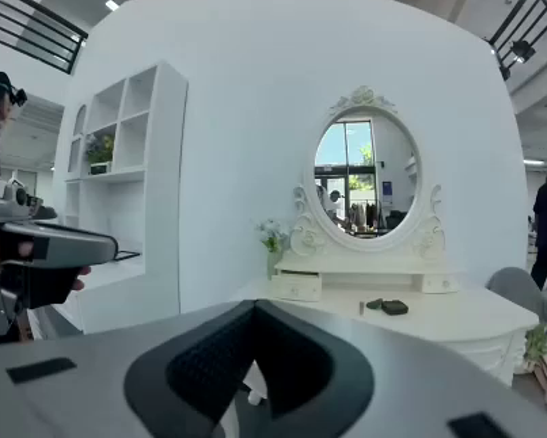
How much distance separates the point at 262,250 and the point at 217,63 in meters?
1.141

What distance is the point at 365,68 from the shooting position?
82.6 cm

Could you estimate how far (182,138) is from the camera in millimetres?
1090

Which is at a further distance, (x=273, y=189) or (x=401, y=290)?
(x=273, y=189)

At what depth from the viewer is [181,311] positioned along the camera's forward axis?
1.125 meters

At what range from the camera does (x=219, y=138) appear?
40.61 inches

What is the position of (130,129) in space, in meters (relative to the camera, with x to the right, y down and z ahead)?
(-0.839, -0.521, 0.973)

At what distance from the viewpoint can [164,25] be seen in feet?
3.694

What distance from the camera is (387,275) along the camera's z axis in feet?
2.634

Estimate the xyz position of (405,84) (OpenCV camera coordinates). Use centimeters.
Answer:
(64.6, -62.2, 78.1)

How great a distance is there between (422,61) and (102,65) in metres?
2.666

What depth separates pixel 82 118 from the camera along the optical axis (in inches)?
41.97

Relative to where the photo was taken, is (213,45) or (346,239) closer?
(346,239)

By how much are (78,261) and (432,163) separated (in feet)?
3.517

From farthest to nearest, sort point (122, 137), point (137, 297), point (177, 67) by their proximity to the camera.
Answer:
point (177, 67) > point (122, 137) > point (137, 297)

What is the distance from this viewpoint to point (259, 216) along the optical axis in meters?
0.989

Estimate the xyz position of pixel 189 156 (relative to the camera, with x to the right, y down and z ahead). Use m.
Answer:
(-0.483, -0.356, 1.080)

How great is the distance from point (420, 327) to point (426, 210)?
0.495 m

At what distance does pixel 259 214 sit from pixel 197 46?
4.033 feet

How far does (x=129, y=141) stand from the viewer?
98.2 cm

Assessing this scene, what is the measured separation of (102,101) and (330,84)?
1537 mm

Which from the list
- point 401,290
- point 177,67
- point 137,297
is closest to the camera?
point 401,290

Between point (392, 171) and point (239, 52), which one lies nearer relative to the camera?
point (392, 171)
